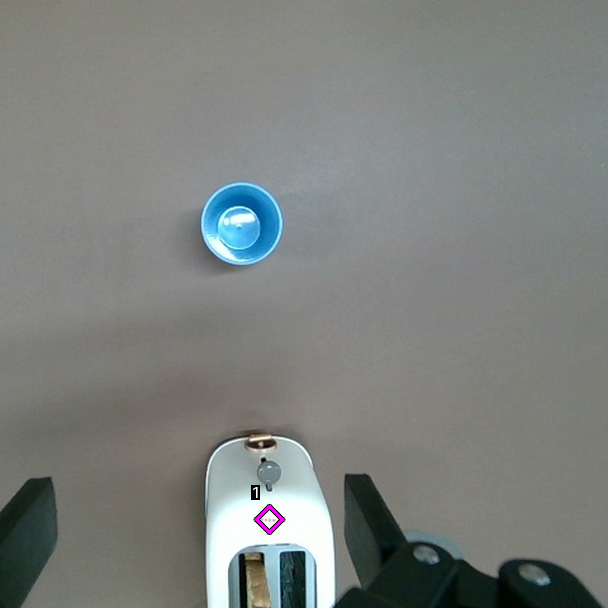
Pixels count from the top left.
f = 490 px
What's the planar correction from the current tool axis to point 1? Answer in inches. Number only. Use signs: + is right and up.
(+2.0, -7.5)
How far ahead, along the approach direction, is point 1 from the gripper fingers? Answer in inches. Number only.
11.9
